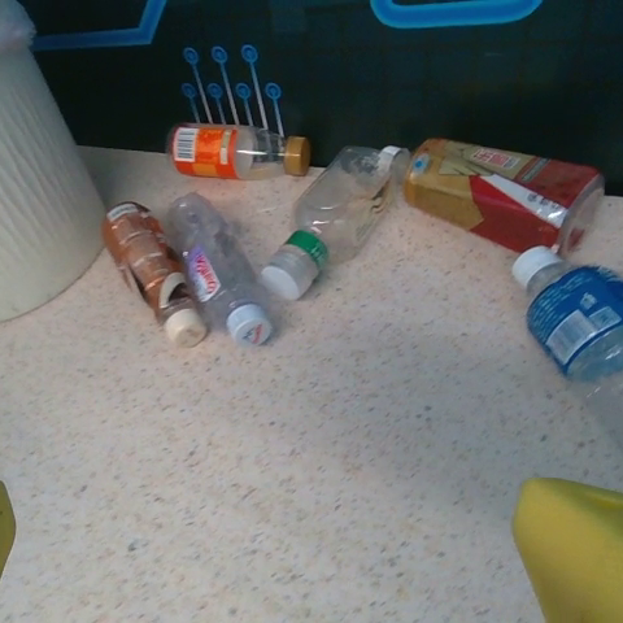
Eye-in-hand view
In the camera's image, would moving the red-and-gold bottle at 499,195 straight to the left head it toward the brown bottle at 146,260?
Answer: Yes
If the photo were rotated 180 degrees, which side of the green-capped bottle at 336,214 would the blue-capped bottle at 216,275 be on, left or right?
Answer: Right
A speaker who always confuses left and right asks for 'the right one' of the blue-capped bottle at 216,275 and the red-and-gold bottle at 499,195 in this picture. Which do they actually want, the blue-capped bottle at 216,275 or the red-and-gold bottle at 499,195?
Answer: The blue-capped bottle
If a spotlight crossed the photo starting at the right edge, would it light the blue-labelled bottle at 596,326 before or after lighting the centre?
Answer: Before
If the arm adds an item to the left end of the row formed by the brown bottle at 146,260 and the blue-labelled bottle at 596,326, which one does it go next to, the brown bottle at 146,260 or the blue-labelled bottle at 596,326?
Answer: The brown bottle
